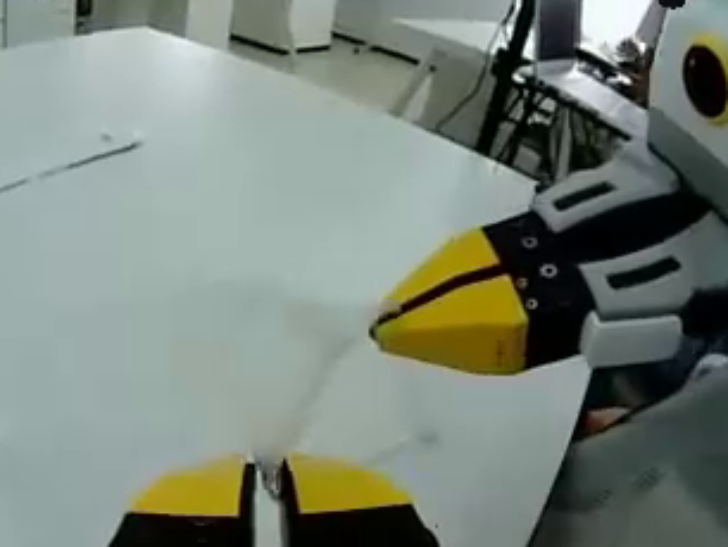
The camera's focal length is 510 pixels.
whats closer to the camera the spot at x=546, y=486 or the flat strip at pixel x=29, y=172 the spot at x=546, y=486
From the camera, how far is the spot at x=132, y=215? approximately 456 millimetres
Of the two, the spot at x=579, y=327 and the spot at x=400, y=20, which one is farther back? the spot at x=400, y=20
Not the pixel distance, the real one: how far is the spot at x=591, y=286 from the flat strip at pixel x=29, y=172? approximately 556 millimetres
